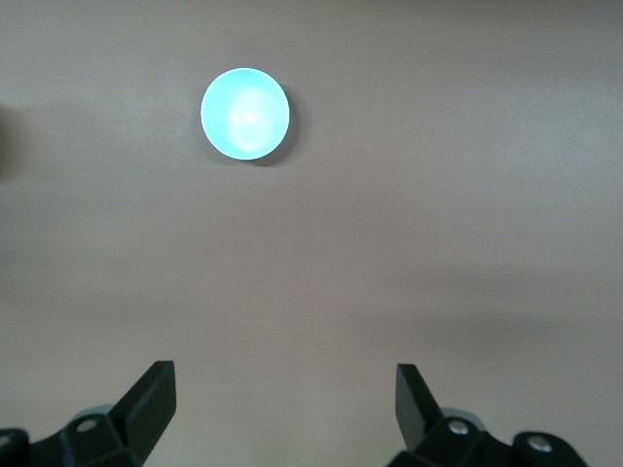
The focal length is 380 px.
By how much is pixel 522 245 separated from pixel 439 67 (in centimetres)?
28.9

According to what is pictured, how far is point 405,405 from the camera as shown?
13.1cm

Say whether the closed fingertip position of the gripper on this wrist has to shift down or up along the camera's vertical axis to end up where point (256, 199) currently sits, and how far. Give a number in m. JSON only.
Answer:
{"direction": "up", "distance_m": 0.112}

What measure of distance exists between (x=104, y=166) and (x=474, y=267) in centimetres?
57.8

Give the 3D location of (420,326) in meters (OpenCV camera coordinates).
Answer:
(0.165, 0.143, 0.586)

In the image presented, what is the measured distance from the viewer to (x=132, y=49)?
1.759ft

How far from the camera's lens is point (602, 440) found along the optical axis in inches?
23.85

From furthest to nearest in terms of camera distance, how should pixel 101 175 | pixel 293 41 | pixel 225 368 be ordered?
pixel 225 368 > pixel 101 175 > pixel 293 41

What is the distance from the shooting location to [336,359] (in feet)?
1.962

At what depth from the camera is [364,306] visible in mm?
584

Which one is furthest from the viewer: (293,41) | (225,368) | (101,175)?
(225,368)

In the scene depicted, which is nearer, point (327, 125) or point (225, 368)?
point (327, 125)

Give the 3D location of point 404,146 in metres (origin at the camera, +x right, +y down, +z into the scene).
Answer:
(0.131, -0.129, 0.547)

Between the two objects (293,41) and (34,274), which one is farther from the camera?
(34,274)

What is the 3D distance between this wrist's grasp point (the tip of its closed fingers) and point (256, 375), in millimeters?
479

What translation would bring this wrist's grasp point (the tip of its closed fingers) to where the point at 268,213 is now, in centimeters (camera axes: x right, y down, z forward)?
(-5.8, -9.2, 40.3)

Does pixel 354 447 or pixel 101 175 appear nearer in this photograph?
pixel 101 175

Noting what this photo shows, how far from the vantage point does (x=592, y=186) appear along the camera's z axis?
0.547 m

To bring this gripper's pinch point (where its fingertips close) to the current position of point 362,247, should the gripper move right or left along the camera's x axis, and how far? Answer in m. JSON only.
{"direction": "right", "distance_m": 0.084}

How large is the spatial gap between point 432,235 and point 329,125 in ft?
0.733

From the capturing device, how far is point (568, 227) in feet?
1.828

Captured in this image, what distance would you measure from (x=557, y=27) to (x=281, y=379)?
0.656 meters

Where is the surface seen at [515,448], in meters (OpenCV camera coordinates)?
(0.053, 0.056, 0.098)

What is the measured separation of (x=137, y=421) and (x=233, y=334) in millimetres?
493

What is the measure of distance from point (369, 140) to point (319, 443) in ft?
1.619

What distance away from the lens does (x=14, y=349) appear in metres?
0.608

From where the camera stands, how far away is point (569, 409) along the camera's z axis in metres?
0.600
